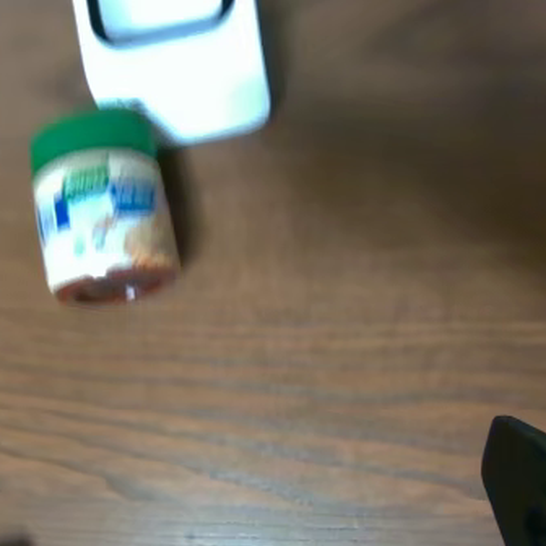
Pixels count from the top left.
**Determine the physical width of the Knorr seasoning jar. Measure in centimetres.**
6.3

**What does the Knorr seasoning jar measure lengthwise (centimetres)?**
9.7

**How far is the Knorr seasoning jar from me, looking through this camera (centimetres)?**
24.6

